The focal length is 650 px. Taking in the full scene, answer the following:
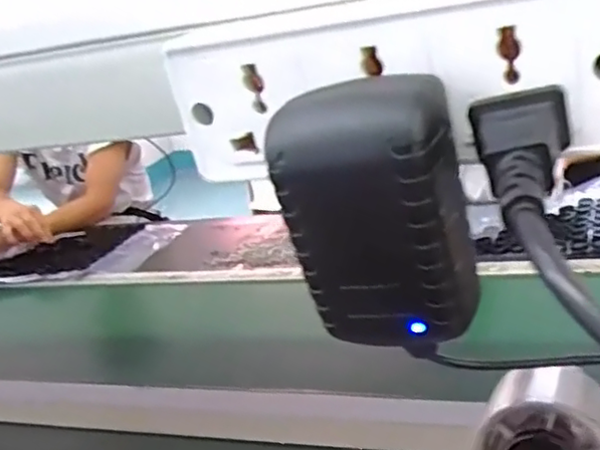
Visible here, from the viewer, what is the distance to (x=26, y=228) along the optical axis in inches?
59.17

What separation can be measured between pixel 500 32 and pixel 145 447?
714mm

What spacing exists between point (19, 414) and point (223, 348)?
700 mm

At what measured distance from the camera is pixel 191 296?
1.592m

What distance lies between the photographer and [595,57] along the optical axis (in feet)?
0.569

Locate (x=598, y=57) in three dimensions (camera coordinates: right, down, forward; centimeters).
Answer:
(8.3, -4.7, 17.3)

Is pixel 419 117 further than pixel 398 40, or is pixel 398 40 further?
pixel 398 40

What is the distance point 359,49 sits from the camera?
20.1cm

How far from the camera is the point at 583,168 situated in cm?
178.3

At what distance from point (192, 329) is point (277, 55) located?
4.876 ft

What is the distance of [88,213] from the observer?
1.678 metres

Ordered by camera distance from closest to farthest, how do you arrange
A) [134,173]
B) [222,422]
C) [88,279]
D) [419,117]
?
1. [419,117]
2. [222,422]
3. [88,279]
4. [134,173]

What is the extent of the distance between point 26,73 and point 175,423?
0.553 meters

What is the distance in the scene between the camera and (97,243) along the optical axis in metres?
1.533

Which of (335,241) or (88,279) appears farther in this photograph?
(88,279)

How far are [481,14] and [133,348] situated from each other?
59.96 inches

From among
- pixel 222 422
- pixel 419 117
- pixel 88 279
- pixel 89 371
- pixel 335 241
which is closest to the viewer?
pixel 419 117

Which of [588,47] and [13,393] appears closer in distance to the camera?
[588,47]

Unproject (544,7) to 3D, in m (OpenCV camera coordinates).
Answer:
(0.067, -0.060, 0.174)

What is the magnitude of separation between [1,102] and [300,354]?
562 mm

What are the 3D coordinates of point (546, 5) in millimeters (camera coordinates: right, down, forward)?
(68, -61, 173)

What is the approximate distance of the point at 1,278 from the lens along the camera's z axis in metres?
1.371

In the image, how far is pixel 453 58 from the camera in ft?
0.623
